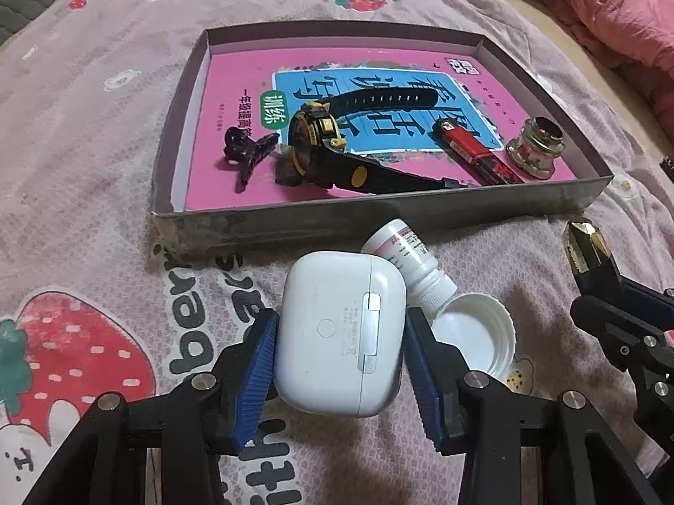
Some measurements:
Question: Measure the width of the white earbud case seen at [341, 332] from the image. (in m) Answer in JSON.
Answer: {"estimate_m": 0.041}

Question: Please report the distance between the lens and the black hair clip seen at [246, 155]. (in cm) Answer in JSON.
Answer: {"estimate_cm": 17.9}

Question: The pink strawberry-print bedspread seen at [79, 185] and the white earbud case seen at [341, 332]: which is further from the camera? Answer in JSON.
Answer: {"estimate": "pink strawberry-print bedspread"}

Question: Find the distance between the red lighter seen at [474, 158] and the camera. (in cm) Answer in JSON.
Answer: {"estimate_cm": 20.6}

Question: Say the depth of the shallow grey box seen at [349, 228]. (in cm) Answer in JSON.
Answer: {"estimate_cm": 16.6}

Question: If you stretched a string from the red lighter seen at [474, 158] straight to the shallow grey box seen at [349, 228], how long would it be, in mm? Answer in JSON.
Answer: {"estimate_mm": 103}

